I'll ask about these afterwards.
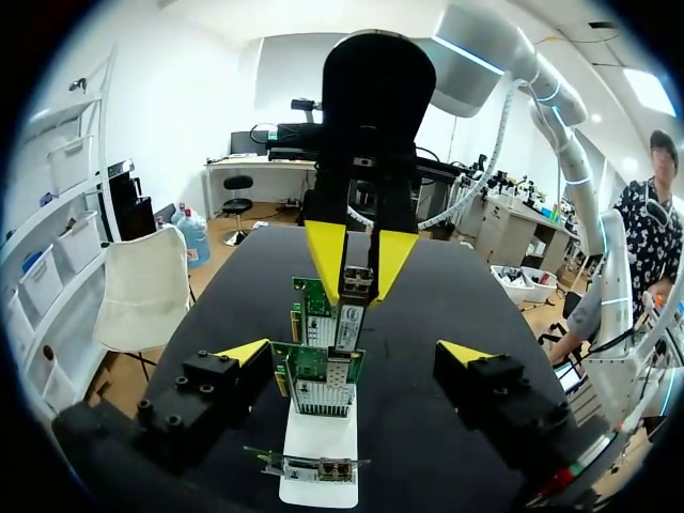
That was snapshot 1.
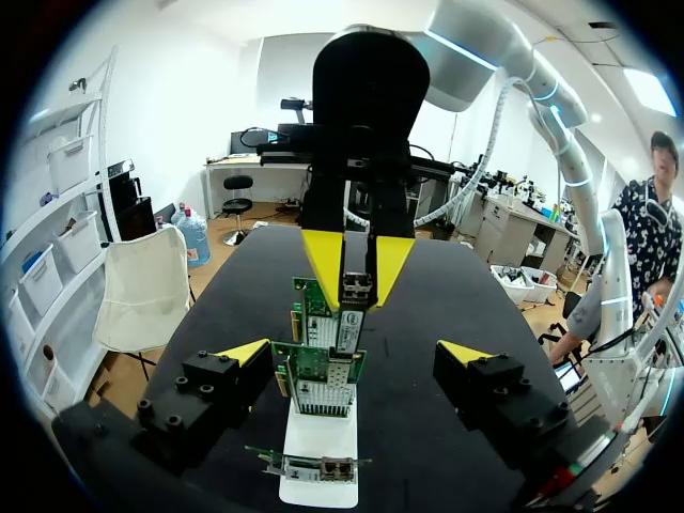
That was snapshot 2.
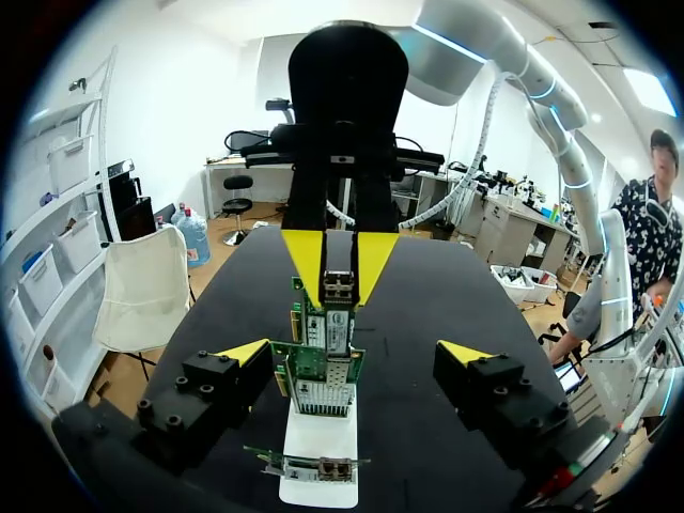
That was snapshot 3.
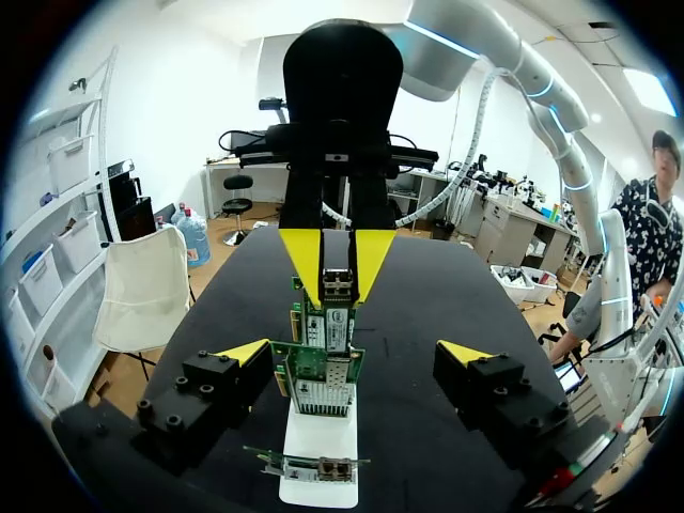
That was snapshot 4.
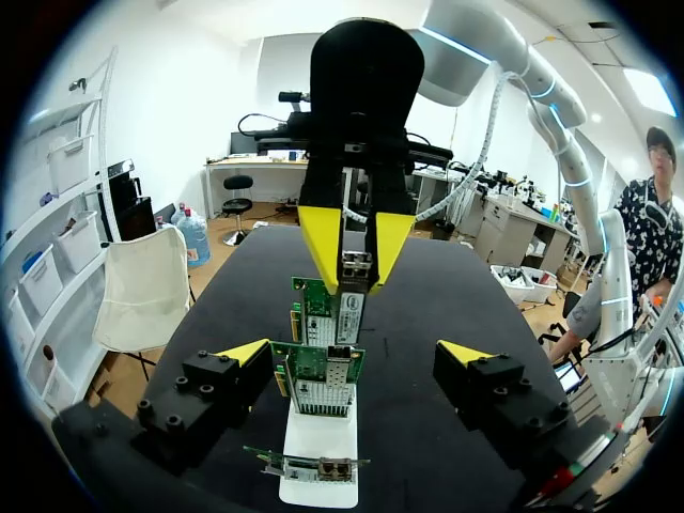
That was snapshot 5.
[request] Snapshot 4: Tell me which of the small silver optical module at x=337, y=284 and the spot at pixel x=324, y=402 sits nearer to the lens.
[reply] The small silver optical module at x=337, y=284.
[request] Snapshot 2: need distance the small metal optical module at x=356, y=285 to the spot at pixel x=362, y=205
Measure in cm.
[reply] 221cm.
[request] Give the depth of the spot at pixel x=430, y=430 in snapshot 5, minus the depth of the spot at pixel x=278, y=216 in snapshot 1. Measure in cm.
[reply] -243cm.
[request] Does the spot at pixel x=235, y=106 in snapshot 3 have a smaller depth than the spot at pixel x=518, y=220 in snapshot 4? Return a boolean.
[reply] False
